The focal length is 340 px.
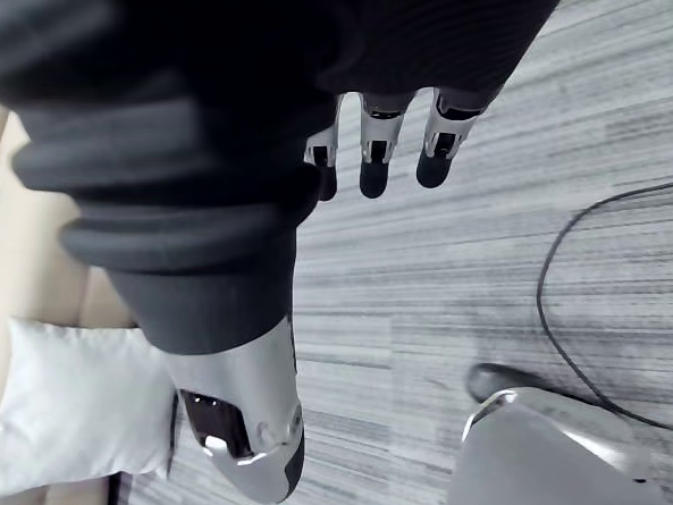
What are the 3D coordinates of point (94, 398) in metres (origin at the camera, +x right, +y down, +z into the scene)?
(-0.605, 0.367, 0.824)

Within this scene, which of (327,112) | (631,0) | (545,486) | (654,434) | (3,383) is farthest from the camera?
(3,383)

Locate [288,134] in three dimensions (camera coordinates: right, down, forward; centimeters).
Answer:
(-0.8, -1.9, 5.5)

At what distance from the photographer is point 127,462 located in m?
0.840

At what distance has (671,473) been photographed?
0.422m

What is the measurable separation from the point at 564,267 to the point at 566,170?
15.7cm

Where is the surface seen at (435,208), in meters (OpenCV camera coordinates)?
(0.186, -0.083, 0.655)

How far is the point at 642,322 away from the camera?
470mm

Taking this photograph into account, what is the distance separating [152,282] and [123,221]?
0.036 ft

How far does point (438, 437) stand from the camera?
22.15 inches

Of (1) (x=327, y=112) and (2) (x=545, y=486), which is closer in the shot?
(1) (x=327, y=112)

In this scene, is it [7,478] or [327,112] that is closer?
[327,112]

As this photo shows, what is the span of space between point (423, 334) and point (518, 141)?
1.222 ft

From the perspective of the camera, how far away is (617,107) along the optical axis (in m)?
0.546

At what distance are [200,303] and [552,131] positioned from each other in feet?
2.241

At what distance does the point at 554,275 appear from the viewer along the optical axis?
1.738ft

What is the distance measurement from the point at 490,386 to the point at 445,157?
1.621ft

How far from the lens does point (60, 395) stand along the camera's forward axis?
783 mm

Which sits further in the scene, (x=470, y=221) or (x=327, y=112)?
(x=470, y=221)

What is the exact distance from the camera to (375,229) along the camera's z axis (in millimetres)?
717

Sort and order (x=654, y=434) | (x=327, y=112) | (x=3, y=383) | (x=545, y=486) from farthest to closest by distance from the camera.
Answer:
1. (x=3, y=383)
2. (x=654, y=434)
3. (x=545, y=486)
4. (x=327, y=112)

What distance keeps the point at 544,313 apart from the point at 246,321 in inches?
22.59

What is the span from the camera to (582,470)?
208mm
